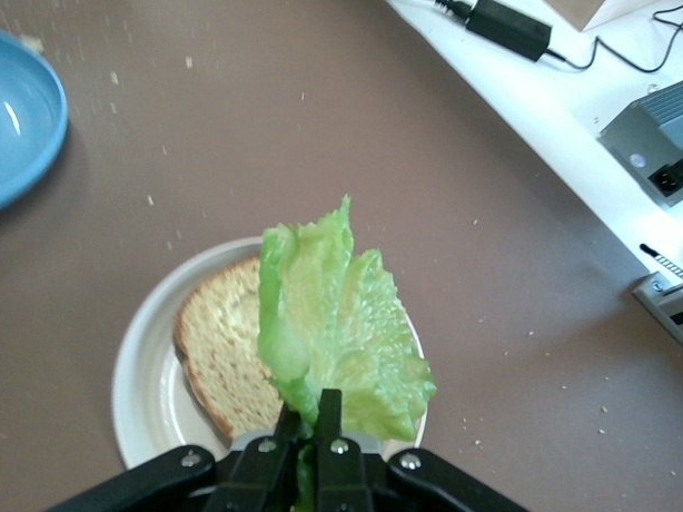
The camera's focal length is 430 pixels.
1. what is distance of the blue plate near column 13, row 115 to the camera
Measure in mm. Return JSON.
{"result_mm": 333}
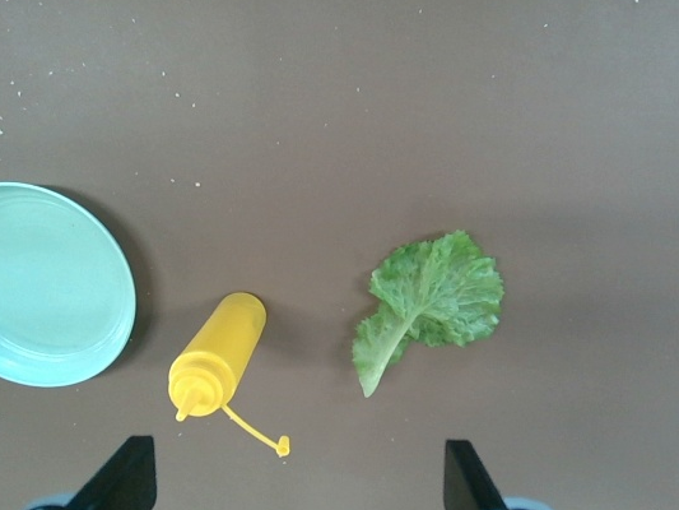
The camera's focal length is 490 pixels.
2. what is distance of pixel column 131, row 398 to the camera
Measure in mm. Return JSON.
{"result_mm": 503}
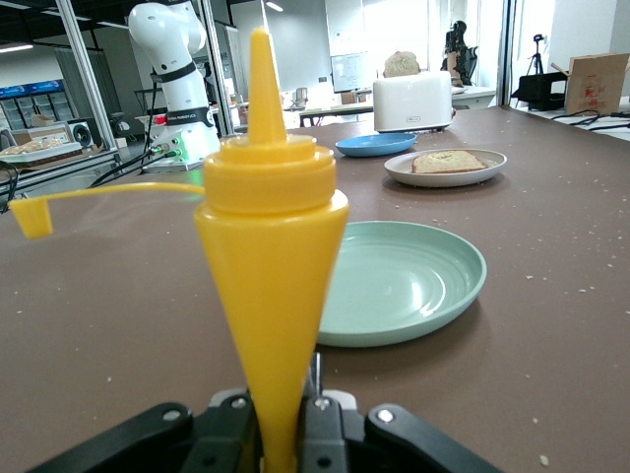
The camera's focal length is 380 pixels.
3. what is distance of the bottle near column 272, row 256 to the camera
Measure in mm. Return JSON.
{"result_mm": 93}
